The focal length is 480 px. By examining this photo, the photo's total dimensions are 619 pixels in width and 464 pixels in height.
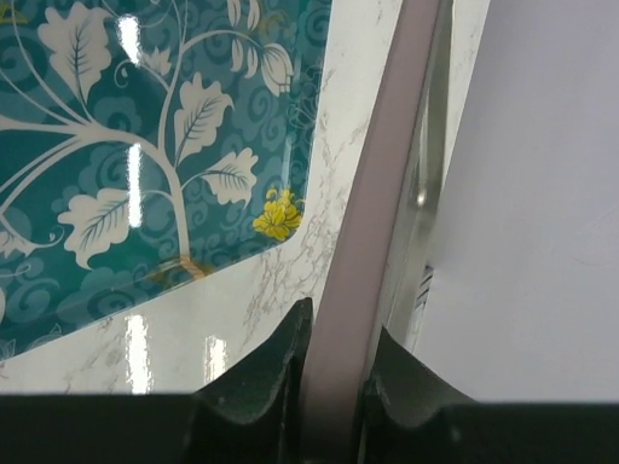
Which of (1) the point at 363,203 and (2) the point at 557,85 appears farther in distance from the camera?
(2) the point at 557,85

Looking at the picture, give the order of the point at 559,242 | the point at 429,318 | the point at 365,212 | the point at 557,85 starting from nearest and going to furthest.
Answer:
the point at 365,212
the point at 557,85
the point at 559,242
the point at 429,318

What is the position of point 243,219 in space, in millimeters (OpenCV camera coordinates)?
(-51, -10, 376)

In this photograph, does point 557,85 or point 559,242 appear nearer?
point 557,85

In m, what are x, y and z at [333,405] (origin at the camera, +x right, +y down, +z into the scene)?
(0.005, 0.034, 0.092)

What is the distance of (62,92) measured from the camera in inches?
9.18

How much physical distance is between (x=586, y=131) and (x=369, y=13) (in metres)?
0.436

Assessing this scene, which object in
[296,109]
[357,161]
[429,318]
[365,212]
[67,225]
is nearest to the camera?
[365,212]

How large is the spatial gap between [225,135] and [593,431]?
1.047 feet

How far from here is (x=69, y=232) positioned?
26.1 cm

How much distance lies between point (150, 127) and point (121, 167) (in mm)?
28

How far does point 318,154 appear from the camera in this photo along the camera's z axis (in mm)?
439

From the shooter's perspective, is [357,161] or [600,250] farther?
[600,250]

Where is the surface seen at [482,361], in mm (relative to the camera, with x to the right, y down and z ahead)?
(331, 248, 880)

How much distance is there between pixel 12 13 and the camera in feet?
0.678

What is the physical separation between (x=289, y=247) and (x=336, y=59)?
174 millimetres

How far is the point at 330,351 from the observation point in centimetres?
9.7

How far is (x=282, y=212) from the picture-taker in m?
0.418

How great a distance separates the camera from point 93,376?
313 mm

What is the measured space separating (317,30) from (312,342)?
1.040ft

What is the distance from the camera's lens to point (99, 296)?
0.290m

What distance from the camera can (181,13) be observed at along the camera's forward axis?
0.270 meters
